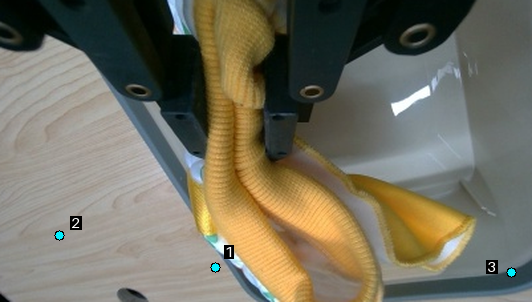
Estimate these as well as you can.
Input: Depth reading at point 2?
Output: 37.6 centimetres
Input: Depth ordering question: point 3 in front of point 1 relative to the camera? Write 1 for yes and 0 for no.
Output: 1
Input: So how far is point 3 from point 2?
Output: 46.6 centimetres
